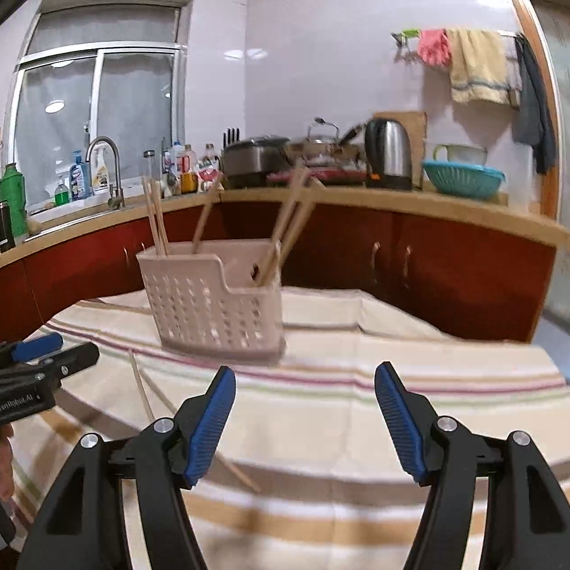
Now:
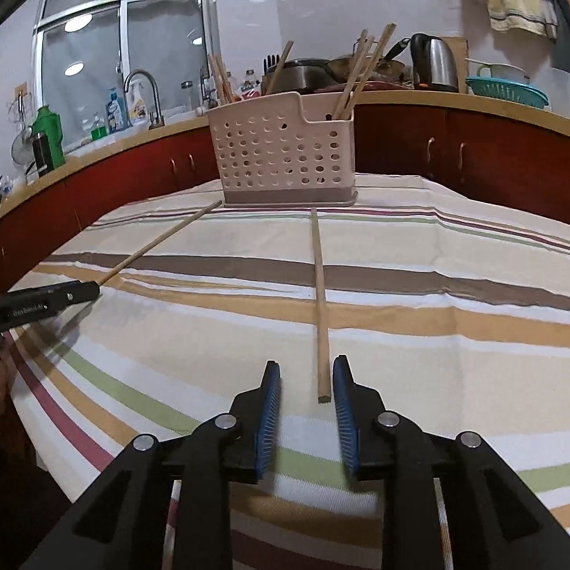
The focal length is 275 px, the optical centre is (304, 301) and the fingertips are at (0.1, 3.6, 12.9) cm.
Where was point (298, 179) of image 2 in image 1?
[223, 340]
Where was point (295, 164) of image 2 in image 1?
[219, 326]
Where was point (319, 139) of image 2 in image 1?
[241, 307]
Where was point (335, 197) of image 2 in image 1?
[260, 358]
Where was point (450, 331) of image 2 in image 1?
[329, 540]
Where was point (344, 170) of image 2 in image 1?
[267, 333]
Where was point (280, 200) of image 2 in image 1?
[209, 355]
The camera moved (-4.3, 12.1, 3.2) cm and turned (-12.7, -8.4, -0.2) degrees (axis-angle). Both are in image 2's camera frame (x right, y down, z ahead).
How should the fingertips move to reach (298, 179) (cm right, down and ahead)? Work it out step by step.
Same point in image 1: (223, 340)
Lens distortion: too large to triangulate
Depth by eye ≈ 30.9 cm
Right of the camera ≈ -0.7 cm
Down from the camera ≈ -14.7 cm
Offset = (right, down, depth) − fingertips = (-0.7, -14.7, 30.9) − (0.1, 3.6, 12.9) = (-0.8, -18.3, 18.0) cm
If I closed now, would that point be between the fingertips? no
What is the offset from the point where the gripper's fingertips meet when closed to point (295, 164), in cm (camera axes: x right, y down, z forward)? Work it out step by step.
Same point in image 1: (219, 326)
Lens distortion: too large to triangulate
Depth by eye ≈ 29.7 cm
Right of the camera ≈ -1.1 cm
Down from the camera ≈ -16.2 cm
Offset = (right, down, depth) − fingertips = (-1.1, -16.2, 29.7) − (0.1, 3.6, 12.9) = (-1.2, -19.8, 16.8) cm
If I closed now, would that point be between the fingertips? no
